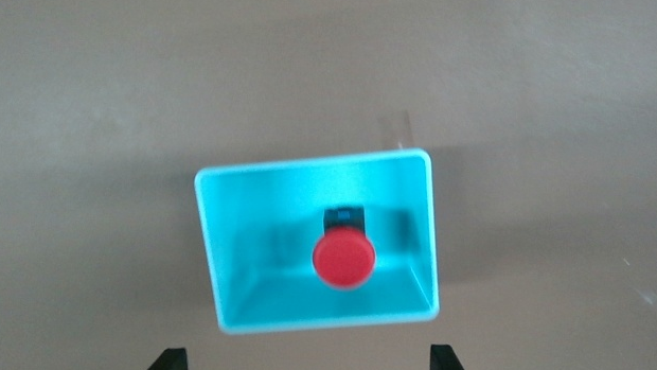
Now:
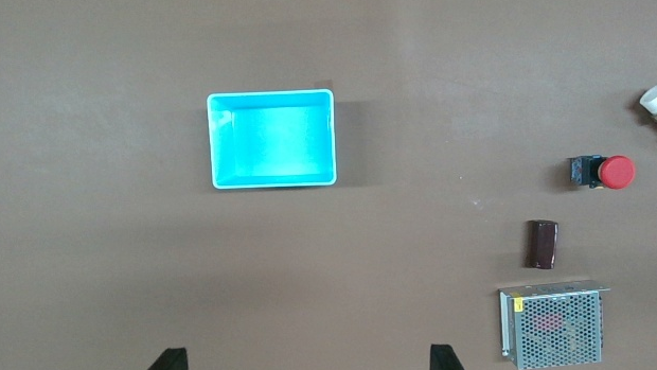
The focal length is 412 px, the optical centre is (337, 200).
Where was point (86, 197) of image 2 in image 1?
[31, 318]
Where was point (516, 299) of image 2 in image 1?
out of view
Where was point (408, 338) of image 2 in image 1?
out of view
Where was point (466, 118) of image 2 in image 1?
[635, 169]
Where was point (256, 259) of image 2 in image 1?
out of view
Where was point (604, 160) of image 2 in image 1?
out of view
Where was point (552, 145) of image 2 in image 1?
out of view
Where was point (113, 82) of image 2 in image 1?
[48, 142]
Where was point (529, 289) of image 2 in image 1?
out of view
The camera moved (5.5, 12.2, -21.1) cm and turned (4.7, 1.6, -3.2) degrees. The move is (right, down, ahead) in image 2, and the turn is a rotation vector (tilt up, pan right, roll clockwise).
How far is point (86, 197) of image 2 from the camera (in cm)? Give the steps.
Same point in image 1: (31, 318)
Lens distortion: small
With the camera's turn undone = (31, 318) rotated by (-4.7, -1.6, 3.2) degrees = (-3, 340)
Shift in y = 340 − 197 = 143 px
Pixels from centre = 340 − 200 = 140 px
Depth = (focal length × move down − pixels from centre × move ahead) / shift = (412 × 12.2 − 140 × (-21.1)) / 143 = (5026.4 − (-2954)) / 143 = 7980.4 / 143 = 55.8 cm
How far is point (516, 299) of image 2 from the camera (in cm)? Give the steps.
Same point in image 1: out of view, so can't triangulate
Depth ≈ 54.3 cm
